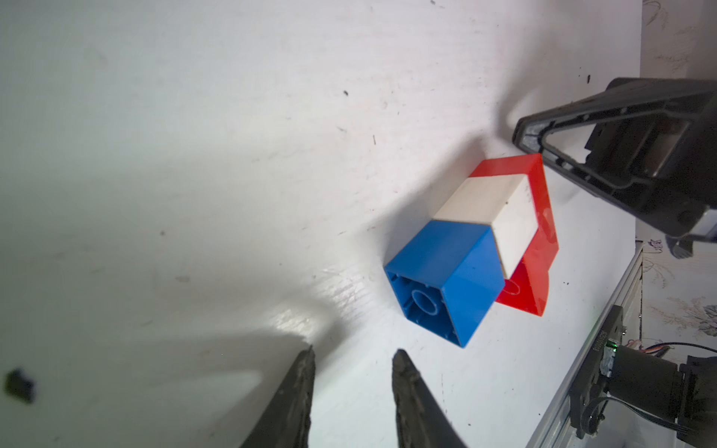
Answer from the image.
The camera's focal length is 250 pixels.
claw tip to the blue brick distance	5 cm
